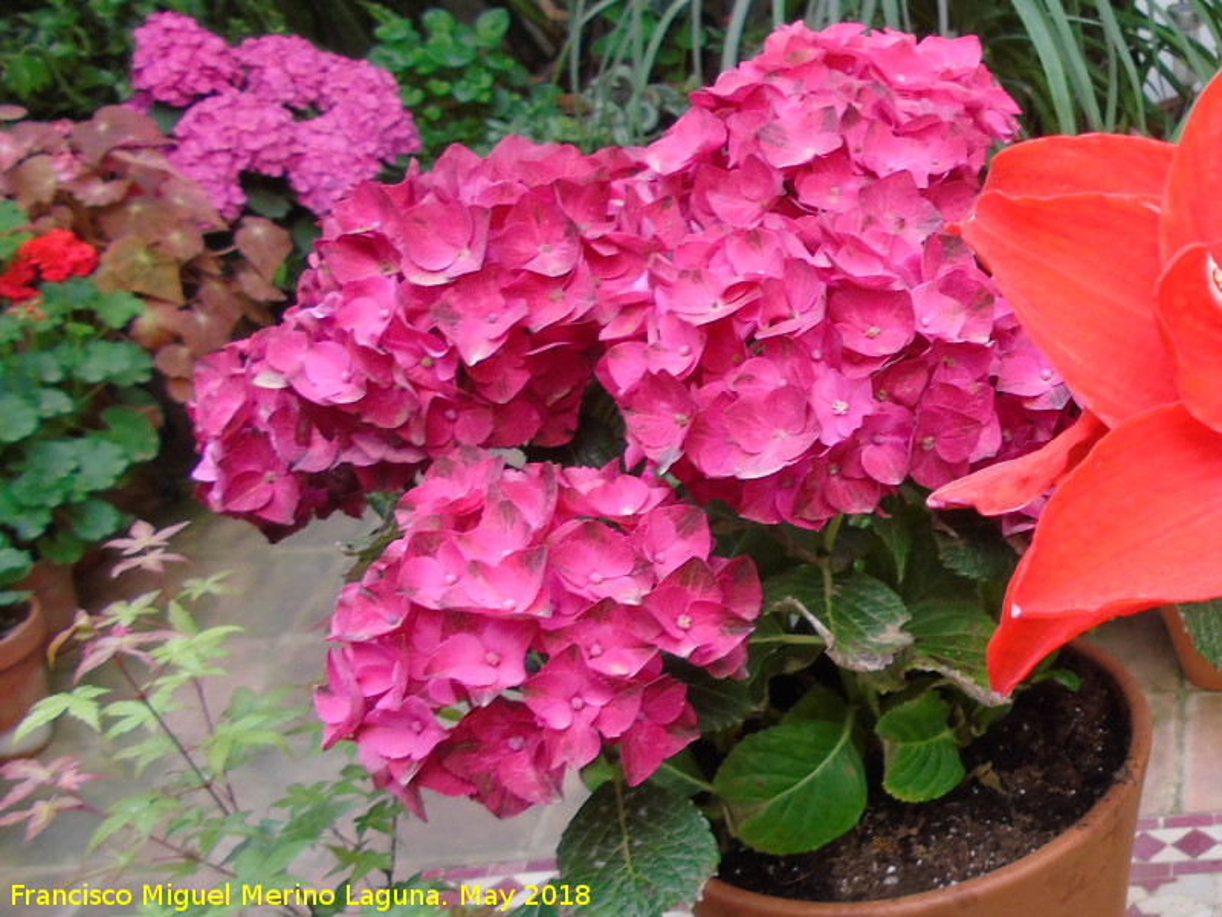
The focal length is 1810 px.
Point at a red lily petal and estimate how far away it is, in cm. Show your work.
Position in the image: (1082, 291)
Edges: (1024, 199), (1152, 407)
Apparent size = sqrt((1152 - 1024)^2 + (407 - 199)^2) = 244 px
Physical size: about 5.5 cm
Distance from the camera = focal length * physical size / apparent size = 1810 * 5.5 / 244 = 40.8 cm
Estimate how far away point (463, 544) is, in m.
0.562
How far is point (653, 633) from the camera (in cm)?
56.8
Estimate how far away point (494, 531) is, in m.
0.564
